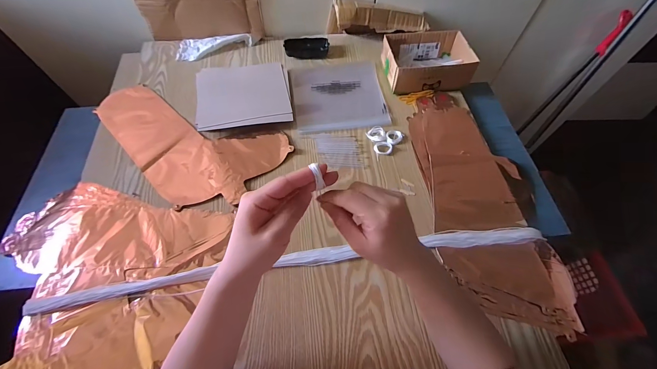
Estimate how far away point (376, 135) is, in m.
0.59
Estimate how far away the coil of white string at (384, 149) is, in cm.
57.6
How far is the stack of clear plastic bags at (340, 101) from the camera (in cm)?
65.5
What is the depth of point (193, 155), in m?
0.58
